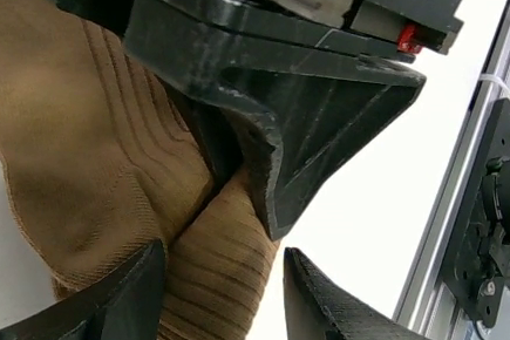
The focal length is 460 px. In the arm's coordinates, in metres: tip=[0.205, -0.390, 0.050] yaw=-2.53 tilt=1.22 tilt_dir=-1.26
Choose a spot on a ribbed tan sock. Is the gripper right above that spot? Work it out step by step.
Ribbed tan sock: pixel (108, 175)
Spot straight below the gripper: (204, 257)
Offset right in the image ≈ -0.029 m
Offset up in the image ≈ 0.028 m
Image right, in the arm's axes = (cos(yaw), sin(yaw)) = (cos(-2.53), sin(-2.53)) = (-0.819, -0.574)
Image up, in the arm's axes = (-sin(yaw), cos(yaw)) = (0.574, -0.819)
Move = offset right × image right + offset up × image up = -0.029 × (-0.819, -0.574) + 0.028 × (0.574, -0.819) = (0.040, -0.006) m
New position = tip + move = (0.205, -0.390) + (0.040, -0.006) = (0.245, -0.396) m
Length of the move = √(0.040² + (-0.006)²) = 0.040 m
Lined up (within 0.02 m)? 0.040 ≥ 0.02, so no
